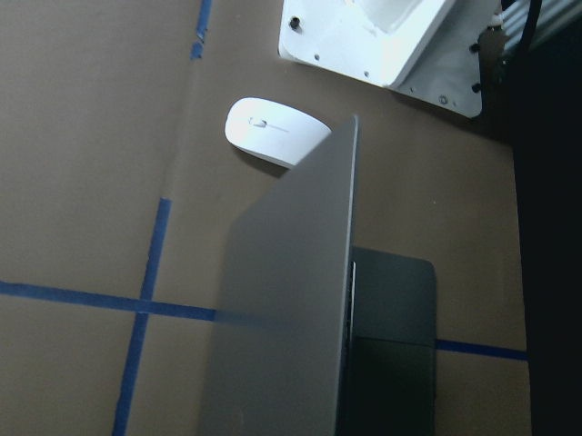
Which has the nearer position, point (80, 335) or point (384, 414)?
point (80, 335)

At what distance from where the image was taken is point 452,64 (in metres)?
0.508

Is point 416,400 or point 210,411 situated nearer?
point 210,411

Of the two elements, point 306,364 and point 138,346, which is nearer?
point 306,364

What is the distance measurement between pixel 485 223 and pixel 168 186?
1.128 ft

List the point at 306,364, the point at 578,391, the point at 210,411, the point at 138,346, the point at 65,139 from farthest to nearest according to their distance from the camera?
the point at 578,391
the point at 65,139
the point at 138,346
the point at 210,411
the point at 306,364

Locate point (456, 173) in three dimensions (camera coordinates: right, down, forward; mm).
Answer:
(187, -53, 481)

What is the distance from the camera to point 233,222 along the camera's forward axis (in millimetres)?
363

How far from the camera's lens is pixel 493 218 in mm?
482

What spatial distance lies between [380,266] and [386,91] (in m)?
0.203

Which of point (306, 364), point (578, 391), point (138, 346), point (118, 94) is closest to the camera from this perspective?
point (306, 364)

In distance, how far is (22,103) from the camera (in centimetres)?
34.0

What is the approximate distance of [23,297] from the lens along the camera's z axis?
307mm

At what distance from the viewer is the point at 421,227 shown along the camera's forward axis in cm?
44.5

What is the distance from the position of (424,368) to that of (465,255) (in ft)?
0.432

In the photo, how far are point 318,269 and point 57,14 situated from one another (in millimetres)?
349

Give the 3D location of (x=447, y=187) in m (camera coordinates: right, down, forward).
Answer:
(0.174, -0.037, 0.472)

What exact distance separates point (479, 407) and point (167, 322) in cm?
31.1

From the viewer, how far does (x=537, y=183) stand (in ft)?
1.614

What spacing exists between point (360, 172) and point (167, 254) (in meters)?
0.210

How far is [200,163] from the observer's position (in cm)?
37.9

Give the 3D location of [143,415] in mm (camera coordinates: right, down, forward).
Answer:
(-110, 145, 312)

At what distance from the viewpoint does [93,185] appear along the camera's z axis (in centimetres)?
34.3
